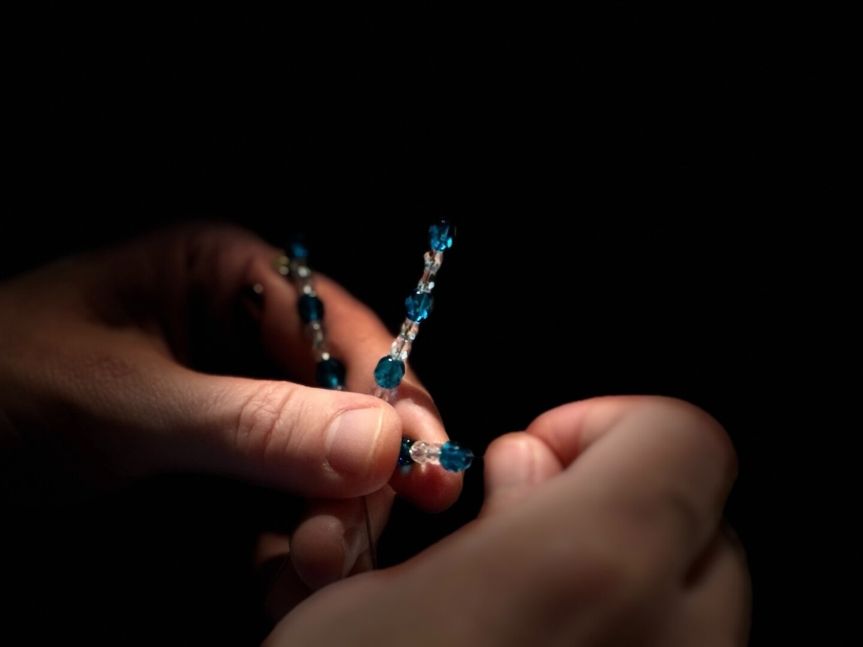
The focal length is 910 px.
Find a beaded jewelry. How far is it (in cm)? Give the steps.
Position in the image: (398, 349)
Edges: (299, 239), (448, 470)
Span in pixels = sqrt((448 - 299)^2 + (470 - 239)^2) = 275 px
Actual span ≈ 7.5 cm
Distance from the camera = focal length * actual span / span in pixels = 910 * 7.5 / 275 = 24.8 cm
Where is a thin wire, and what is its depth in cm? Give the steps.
Position in the image: (370, 533)
Edges: (364, 496), (376, 570)
Span in pixels = sqrt((376 - 364)^2 + (570 - 496)^2) = 75 px
Actual span ≈ 1.9 cm
Distance from the camera = focal length * actual span / span in pixels = 910 * 1.9 / 75 = 23.1 cm
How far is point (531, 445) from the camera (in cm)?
20.8
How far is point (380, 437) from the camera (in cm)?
22.4
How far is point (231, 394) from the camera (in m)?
0.238
